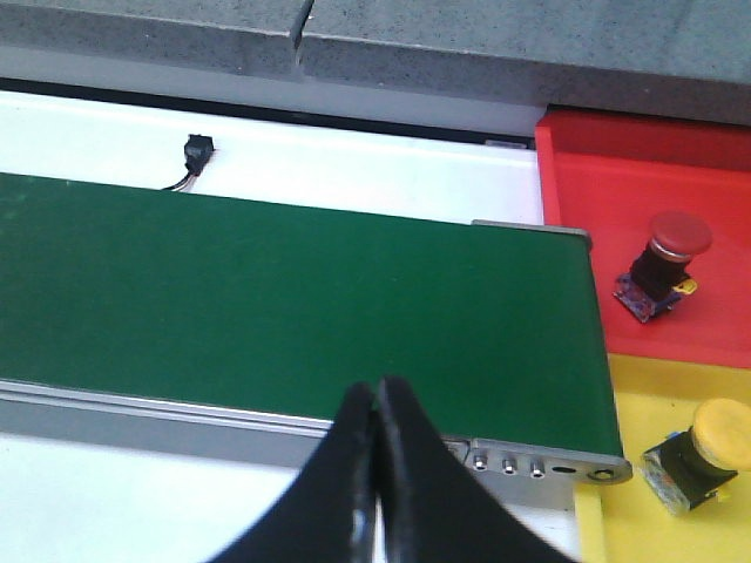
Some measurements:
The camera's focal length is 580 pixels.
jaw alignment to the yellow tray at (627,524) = right: 14 cm / down: 18 cm
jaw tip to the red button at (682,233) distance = 33 cm
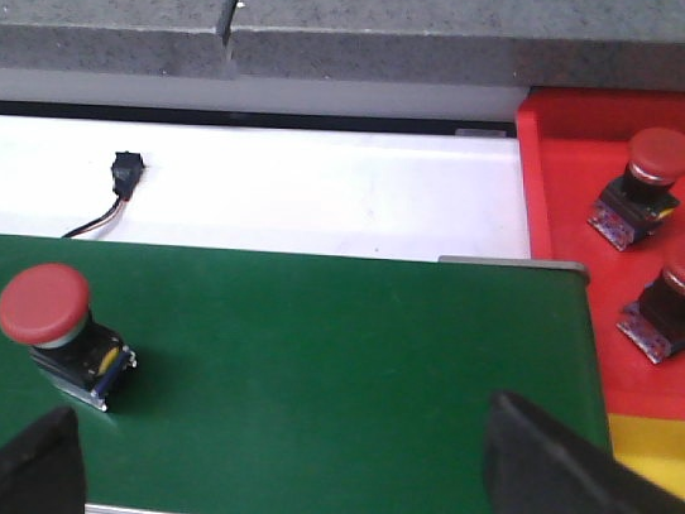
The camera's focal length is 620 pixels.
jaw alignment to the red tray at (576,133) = right: 22 cm / up: 1 cm
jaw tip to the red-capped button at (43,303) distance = 17 cm
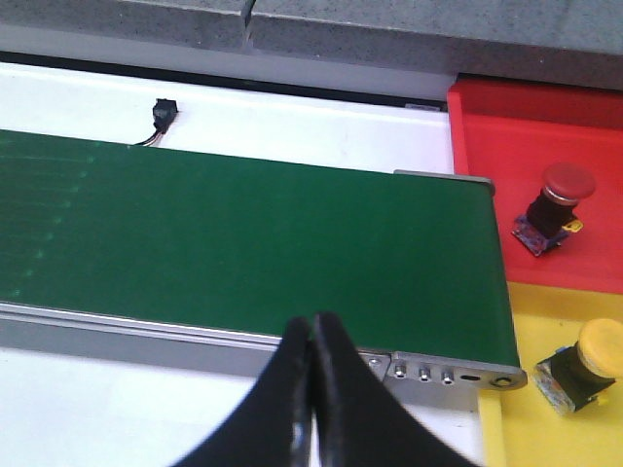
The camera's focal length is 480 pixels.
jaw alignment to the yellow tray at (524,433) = right: 14 cm / down: 18 cm
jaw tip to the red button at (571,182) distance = 32 cm
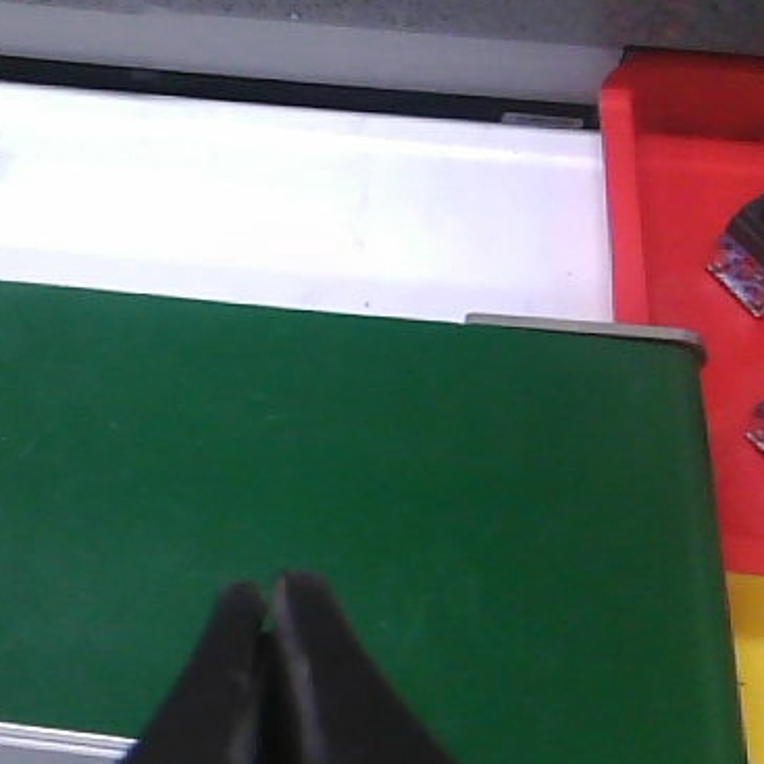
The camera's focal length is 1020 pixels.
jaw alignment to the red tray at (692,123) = right: 19 cm / up: 1 cm
